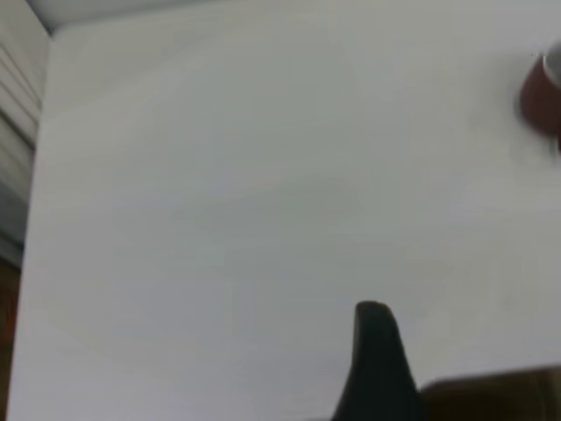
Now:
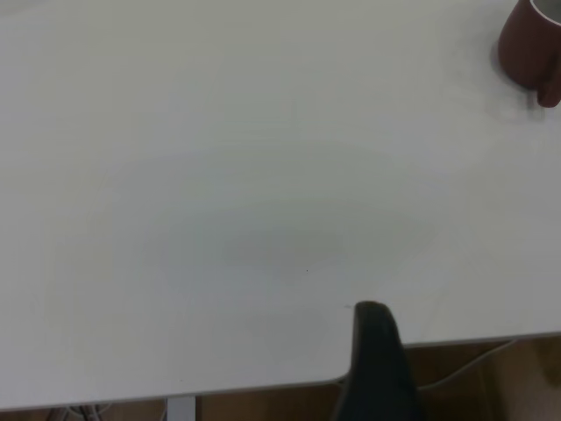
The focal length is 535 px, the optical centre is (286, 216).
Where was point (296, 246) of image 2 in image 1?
[348, 298]
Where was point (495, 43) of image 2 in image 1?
[516, 92]
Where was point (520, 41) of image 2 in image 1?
[537, 98]
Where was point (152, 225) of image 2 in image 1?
[225, 287]
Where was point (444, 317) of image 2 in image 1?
[484, 356]
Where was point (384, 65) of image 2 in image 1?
[414, 122]
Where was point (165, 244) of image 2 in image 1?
[236, 303]
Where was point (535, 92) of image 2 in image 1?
[556, 138]
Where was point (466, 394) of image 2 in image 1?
[518, 389]
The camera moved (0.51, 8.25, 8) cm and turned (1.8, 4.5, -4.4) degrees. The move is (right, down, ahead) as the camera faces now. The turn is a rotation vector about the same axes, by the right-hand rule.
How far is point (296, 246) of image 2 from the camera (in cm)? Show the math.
In image 1: (348, 298)
Lens distortion: small
With the camera's turn undone = (348, 298) rotated by (-1.8, -4.5, 4.4) degrees = (299, 318)
Shift in y = 318 - 246 = 72 px
Pixels from centre = 318 - 216 = 102 px
Depth = (focal length * move down - pixels from centre * move ahead) / shift = (535 * 8.25 - 102 * 8) / 72 = (4413.75 - 816) / 72 = 3597.75 / 72 = 50.0 cm
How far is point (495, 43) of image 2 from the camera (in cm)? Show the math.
In image 1: (516, 92)
Lens distortion: small
With the camera's turn undone = (516, 92) rotated by (-1.8, -4.5, 4.4) degrees = (474, 129)
Shift in y = 129 - 43 = 86 px
Pixels from centre = 129 - 216 = -87 px
Depth = (focal length * move down - pixels from centre * move ahead) / shift = (535 * 8.25 - (-87) * 8) / 86 = (4413.75 - (-696)) / 86 = 5109.75 / 86 = 59.4 cm
